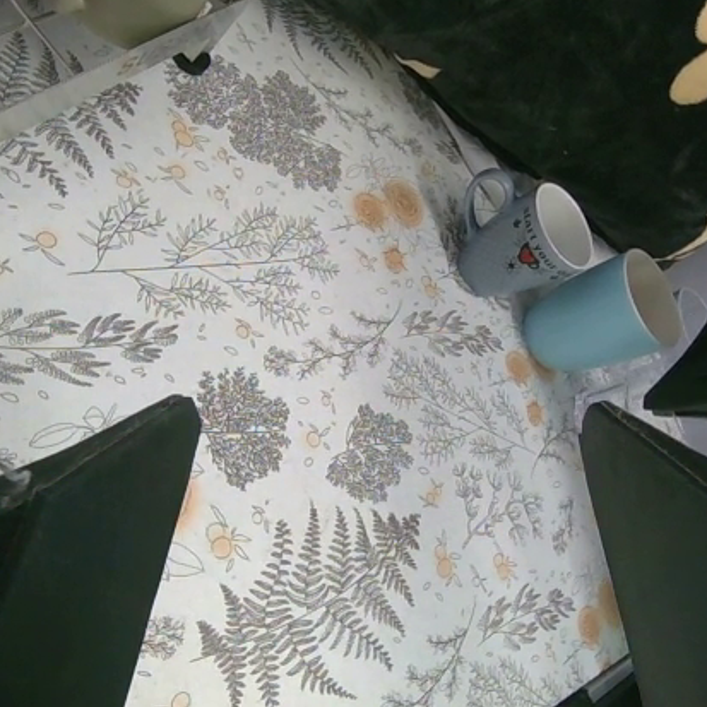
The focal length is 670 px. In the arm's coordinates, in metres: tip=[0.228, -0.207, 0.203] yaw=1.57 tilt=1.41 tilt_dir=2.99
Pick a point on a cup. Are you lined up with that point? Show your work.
Cup: pixel (536, 242)
Going straight down, the gripper lands at: (66, 531)
Gap right in the picture ~ 0.239 m
Gap up in the picture ~ 0.216 m
Picture right, in the arm's axes = (cos(yaw), sin(yaw)) = (cos(1.57), sin(1.57)) = (0.001, 1.000)
Picture up, in the arm's axes = (-sin(yaw), cos(yaw)) = (-1.000, 0.001)
Move = gap right * picture right + gap up * picture up = 0.239 * (0.001, 1.000) + 0.216 * (-1.000, 0.001) = (-0.216, 0.239) m
New position = tip + move = (0.228, -0.207) + (-0.216, 0.239) = (0.012, 0.032) m
Length of the move = sqrt((-0.216)**2 + 0.239**2) = 0.322 m
Lined up (within 0.02 m)? 0.322 >= 0.02, so no
